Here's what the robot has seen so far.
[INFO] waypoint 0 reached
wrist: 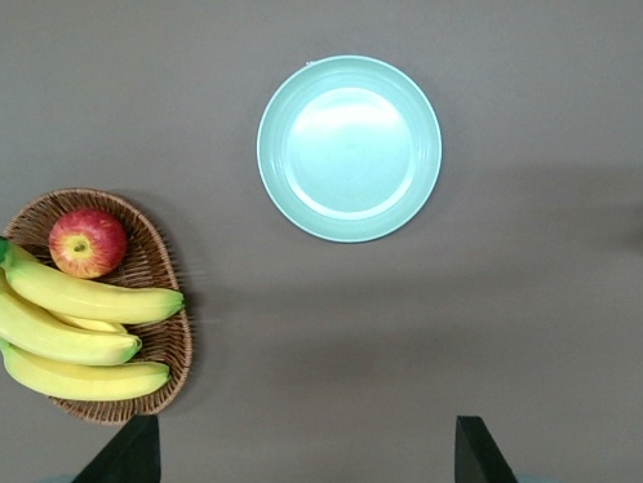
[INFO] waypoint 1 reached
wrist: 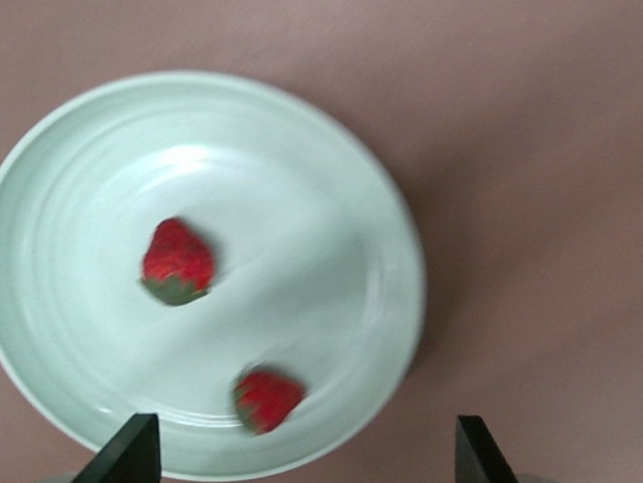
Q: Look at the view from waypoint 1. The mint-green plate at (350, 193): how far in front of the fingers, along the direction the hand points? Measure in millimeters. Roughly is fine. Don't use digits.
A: Sixty-five millimetres
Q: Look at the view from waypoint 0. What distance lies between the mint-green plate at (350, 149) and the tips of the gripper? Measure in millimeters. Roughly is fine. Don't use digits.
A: Four hundred eighteen millimetres
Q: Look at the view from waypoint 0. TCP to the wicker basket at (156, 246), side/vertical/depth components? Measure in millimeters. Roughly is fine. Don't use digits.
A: One hundred ninety-five millimetres left; eighteen millimetres up; three hundred ninety-three millimetres forward
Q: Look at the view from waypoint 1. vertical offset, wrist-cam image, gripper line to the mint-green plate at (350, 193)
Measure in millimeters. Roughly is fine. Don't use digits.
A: Seventy-six millimetres up
